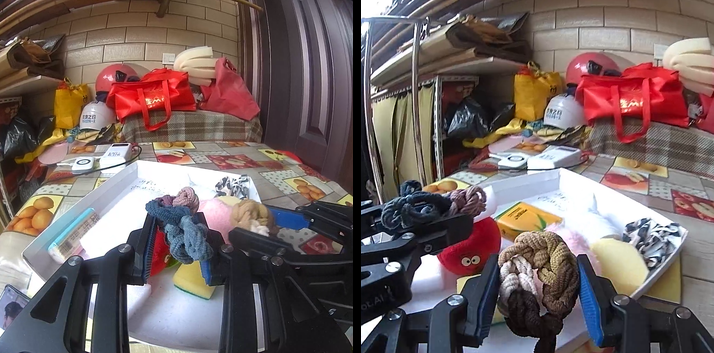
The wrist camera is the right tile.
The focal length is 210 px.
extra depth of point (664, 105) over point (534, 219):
34.9 centimeters
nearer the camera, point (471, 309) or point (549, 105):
point (471, 309)
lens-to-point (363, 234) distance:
10.9 centimeters
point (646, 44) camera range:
82.3 centimeters
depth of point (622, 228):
27.5 centimeters
